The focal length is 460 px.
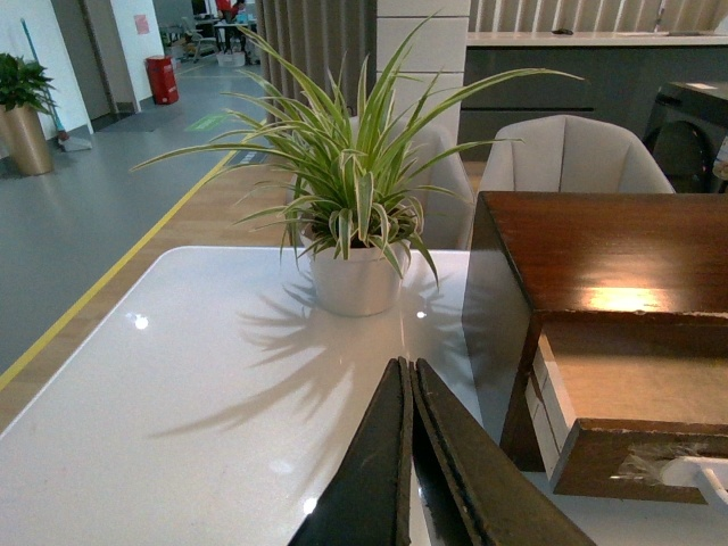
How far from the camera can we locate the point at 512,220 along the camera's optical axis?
50.3 centimetres

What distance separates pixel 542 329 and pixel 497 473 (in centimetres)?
33.0

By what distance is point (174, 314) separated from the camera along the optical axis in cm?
70.5

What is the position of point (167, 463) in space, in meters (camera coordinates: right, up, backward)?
(-0.208, -0.196, -0.480)

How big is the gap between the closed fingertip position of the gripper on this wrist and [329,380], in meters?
0.498

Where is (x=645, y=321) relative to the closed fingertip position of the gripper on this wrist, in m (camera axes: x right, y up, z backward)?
(0.217, -0.012, -0.259)

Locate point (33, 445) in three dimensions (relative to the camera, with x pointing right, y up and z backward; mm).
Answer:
(-367, -184, -500)

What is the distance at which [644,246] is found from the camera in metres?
0.452

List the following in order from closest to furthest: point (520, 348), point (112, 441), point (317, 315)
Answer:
point (520, 348) → point (112, 441) → point (317, 315)

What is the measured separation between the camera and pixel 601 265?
41.8cm

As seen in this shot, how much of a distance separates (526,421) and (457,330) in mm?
257

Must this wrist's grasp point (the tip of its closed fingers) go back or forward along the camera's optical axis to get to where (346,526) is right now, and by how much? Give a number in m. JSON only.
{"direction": "back", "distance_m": 0.044}

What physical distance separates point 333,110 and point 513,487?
1.902 feet

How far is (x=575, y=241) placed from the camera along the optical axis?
1.502 feet

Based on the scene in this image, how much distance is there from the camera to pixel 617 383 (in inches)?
15.87

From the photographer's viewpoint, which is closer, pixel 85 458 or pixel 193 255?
pixel 85 458

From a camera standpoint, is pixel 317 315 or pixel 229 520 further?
pixel 317 315

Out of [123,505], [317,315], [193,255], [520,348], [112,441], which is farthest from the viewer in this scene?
[193,255]

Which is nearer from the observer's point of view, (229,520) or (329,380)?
(229,520)

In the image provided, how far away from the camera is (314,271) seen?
0.681m

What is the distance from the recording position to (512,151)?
3.691 ft

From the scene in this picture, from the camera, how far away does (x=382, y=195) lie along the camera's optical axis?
0.614m

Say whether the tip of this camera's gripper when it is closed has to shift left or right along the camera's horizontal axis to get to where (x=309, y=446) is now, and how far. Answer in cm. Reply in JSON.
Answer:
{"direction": "left", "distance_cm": 6.7}

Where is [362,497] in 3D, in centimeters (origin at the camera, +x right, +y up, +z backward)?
(0.0, -3.0, -6.1)

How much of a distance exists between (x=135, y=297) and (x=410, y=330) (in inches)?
17.79

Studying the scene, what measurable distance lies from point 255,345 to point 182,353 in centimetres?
10.0

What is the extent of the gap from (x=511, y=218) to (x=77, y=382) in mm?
575
